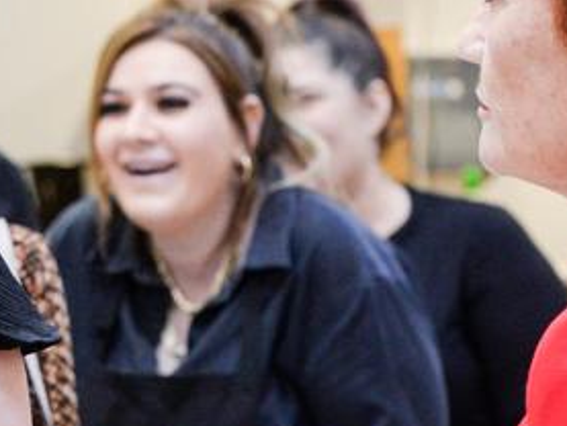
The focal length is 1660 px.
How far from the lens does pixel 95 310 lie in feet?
9.04

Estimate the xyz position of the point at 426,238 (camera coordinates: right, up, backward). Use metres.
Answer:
(0.28, -0.05, -3.31)

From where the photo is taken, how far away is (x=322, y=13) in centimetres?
384

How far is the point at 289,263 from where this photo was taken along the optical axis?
2.66 metres

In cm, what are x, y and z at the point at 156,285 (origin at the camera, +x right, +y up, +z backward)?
(-21, -12, -276)

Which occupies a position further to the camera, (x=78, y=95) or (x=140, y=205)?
(x=78, y=95)

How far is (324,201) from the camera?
9.10ft

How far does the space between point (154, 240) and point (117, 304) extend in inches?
5.0

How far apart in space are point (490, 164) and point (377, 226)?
1.85 meters

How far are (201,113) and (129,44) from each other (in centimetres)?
21

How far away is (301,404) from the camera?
266 centimetres

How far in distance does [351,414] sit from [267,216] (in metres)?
0.37

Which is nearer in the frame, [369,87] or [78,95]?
[369,87]

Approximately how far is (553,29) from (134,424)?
1.46m

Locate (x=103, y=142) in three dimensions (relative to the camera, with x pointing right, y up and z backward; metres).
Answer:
(-0.32, 0.12, -2.89)

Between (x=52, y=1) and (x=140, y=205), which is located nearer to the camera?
(x=140, y=205)

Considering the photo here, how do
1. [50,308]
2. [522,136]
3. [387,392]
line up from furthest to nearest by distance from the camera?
[387,392] → [50,308] → [522,136]

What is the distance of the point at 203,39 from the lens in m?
2.90

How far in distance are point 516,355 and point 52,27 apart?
3227 millimetres

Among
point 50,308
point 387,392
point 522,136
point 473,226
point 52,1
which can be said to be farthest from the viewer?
point 52,1

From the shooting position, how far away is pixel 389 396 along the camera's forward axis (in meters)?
2.61

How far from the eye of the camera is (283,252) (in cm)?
267

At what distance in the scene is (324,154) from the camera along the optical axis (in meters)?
3.09
